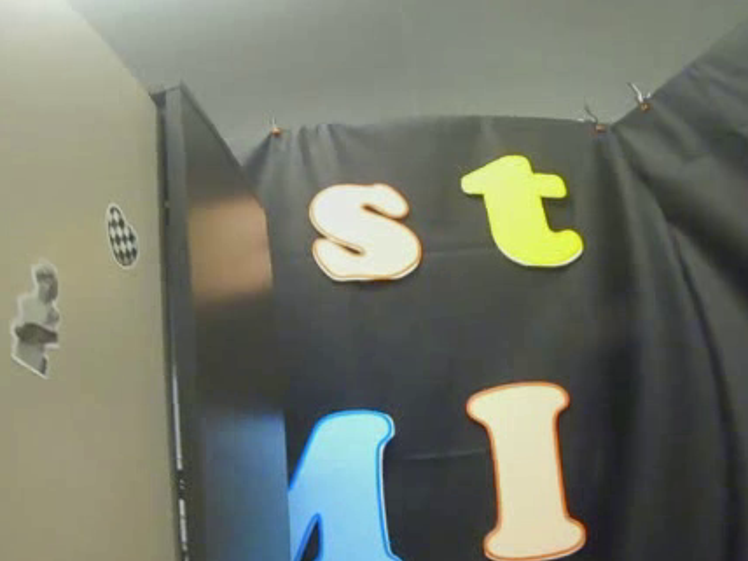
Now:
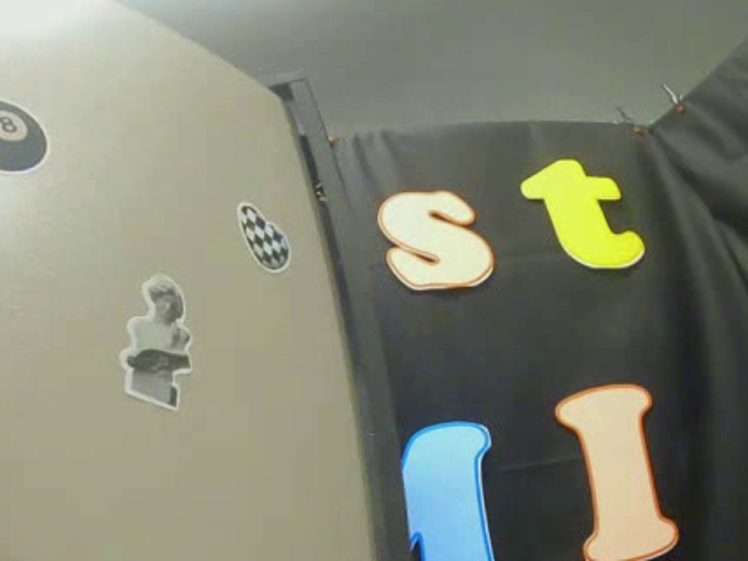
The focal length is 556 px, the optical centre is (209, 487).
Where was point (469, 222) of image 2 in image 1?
[401, 216]
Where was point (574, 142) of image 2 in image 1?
[528, 138]
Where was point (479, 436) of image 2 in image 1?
[384, 424]
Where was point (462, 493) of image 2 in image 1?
[362, 479]
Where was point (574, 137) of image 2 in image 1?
[529, 133]
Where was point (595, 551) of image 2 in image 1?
[495, 546]
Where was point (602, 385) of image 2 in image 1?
[518, 382]
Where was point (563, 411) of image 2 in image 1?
[474, 405]
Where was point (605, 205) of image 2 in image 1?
[548, 202]
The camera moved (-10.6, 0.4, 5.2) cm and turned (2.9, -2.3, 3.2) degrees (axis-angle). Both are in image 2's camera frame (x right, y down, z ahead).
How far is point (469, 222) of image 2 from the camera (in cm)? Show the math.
Match in image 1: (401, 216)
Lens distortion: too large to triangulate
Estimated depth ≈ 76.4 cm
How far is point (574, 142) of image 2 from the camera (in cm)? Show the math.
Match in image 1: (528, 138)
Lens distortion: too large to triangulate
Estimated depth ≈ 69.6 cm
